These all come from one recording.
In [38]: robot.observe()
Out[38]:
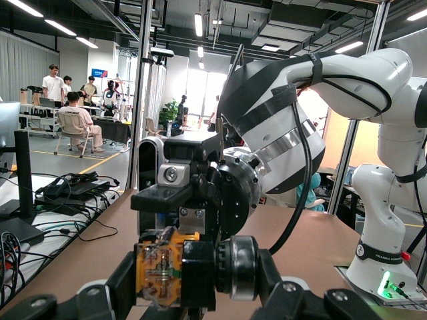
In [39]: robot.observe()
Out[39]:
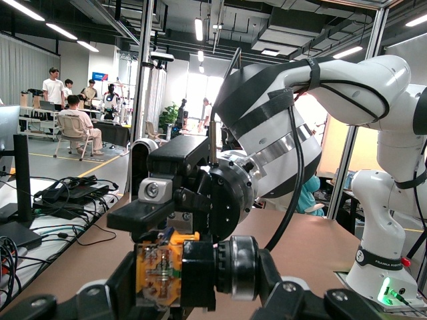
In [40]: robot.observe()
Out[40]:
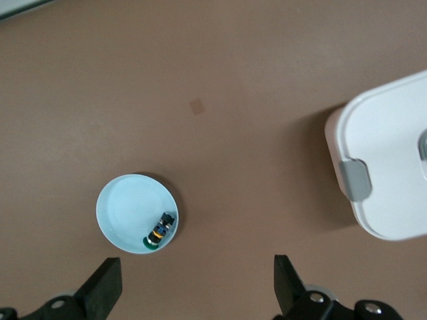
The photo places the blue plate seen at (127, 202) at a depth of 580 millimetres.
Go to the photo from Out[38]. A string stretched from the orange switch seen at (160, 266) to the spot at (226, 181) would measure 185 millimetres.
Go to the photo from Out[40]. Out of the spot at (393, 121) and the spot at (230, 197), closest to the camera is the spot at (393, 121).
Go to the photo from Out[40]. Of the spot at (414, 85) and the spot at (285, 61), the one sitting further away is the spot at (285, 61).
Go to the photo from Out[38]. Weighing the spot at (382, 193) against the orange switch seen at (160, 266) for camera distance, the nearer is the orange switch seen at (160, 266).
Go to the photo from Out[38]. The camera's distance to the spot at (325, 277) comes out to 895 millimetres.
